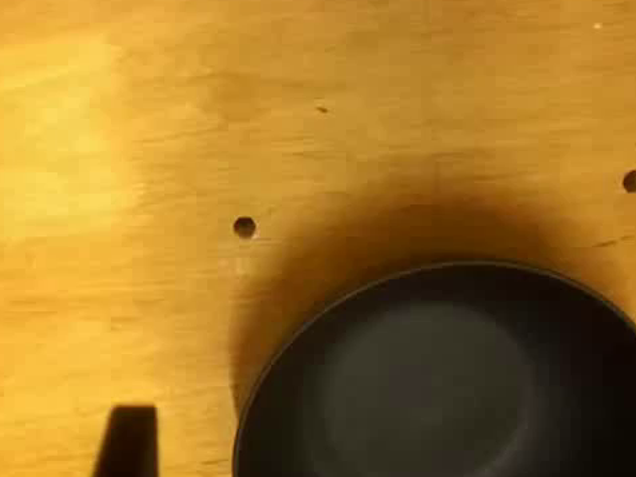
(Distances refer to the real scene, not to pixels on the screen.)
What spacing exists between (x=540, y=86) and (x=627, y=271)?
0.090 m

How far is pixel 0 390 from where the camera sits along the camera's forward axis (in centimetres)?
43.0

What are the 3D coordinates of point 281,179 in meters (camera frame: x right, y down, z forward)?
(-0.016, -0.024, 0.411)

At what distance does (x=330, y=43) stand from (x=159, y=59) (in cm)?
6.8

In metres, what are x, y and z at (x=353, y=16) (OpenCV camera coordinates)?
(0.013, -0.086, 0.395)

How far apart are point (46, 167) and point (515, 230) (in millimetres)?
198

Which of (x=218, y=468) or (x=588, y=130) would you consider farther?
(x=218, y=468)

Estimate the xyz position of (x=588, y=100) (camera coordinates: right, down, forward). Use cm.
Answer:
(10.8, -5.4, 41.1)

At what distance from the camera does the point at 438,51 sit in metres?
0.401

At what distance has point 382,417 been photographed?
0.439m

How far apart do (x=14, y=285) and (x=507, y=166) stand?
0.215 meters

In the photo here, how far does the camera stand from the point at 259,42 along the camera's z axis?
1.297 feet

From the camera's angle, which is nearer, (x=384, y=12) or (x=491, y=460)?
(x=384, y=12)

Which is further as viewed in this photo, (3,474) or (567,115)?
(3,474)

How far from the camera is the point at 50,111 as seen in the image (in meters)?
0.397

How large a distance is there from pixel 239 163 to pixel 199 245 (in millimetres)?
39

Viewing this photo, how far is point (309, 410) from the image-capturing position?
42.6 centimetres

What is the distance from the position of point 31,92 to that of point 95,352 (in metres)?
0.115

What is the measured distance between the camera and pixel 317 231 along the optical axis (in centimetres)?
41.8

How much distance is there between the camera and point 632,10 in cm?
40.2

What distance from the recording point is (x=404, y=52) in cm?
40.1
